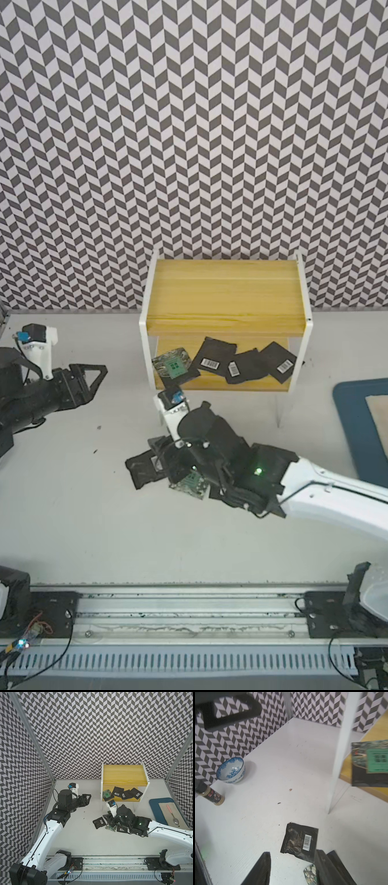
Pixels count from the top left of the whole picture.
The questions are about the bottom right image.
Estimate the straight-line distance from the gripper tips to the spice bottle near (210, 795). Give it in cm.
Answer: 36.5cm
am i left of the blue-white bowl near (232, 770)
Write 1 for yes and 0 for no.
Answer: 0
fingertips—the black sachet near (300, 841) distance (cm)?
Answer: 20.2cm
Along the gripper's pointing direction, would the blue-white bowl near (232, 770) lie beyond a 20cm advance? Write 1 for yes and 0 for no.
Answer: 1
